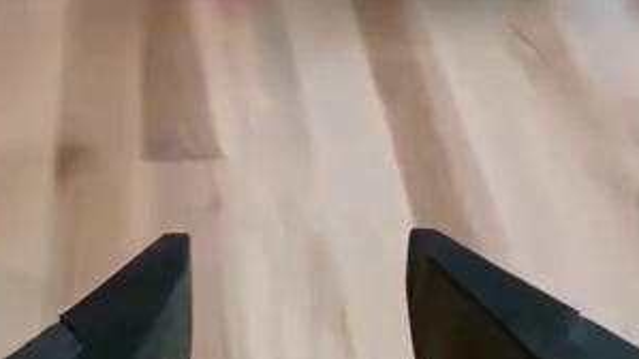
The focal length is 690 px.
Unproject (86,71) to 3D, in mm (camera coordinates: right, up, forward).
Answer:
(-128, 59, 365)

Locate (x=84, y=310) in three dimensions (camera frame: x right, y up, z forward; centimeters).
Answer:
(-2.6, -1.5, 7.6)

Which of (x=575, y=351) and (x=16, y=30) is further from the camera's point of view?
(x=16, y=30)

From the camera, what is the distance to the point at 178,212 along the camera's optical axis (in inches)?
12.86

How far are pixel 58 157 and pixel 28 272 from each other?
64mm

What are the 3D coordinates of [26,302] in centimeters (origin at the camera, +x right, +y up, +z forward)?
(-12.6, -5.3, 28.6)

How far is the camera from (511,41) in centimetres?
44.3

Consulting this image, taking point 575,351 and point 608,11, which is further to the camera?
point 608,11

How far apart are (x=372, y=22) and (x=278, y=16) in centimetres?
5.8

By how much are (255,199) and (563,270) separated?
0.492 ft

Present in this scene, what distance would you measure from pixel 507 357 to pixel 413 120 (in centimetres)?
31.9

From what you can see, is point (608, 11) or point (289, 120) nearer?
point (289, 120)

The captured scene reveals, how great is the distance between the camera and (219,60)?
0.388m

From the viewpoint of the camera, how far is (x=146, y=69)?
375mm

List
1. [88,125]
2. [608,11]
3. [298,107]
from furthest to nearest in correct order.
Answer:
1. [608,11]
2. [298,107]
3. [88,125]

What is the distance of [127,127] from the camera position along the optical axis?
350 mm

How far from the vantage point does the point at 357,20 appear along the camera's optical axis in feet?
1.410

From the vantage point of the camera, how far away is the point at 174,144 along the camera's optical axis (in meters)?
0.349

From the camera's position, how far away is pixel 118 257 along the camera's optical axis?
0.307 m

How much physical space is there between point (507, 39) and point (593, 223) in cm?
13.2

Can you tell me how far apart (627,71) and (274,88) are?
219 mm

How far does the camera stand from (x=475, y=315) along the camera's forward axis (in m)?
0.083

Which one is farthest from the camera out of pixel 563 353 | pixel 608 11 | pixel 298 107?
pixel 608 11
